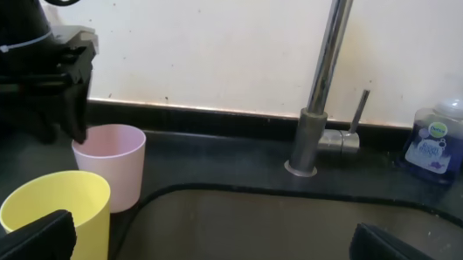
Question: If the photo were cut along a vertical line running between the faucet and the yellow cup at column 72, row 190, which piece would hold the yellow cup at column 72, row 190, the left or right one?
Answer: Left

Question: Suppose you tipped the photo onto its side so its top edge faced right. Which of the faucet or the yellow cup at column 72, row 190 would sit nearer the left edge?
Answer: The yellow cup

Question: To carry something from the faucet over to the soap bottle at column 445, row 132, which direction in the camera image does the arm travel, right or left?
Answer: Right

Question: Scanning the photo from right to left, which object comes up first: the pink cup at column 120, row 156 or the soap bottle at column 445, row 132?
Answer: The soap bottle

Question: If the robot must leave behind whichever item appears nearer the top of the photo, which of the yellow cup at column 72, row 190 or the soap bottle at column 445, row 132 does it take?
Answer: The yellow cup

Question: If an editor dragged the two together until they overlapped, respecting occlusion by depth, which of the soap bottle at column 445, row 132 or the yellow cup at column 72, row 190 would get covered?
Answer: The soap bottle

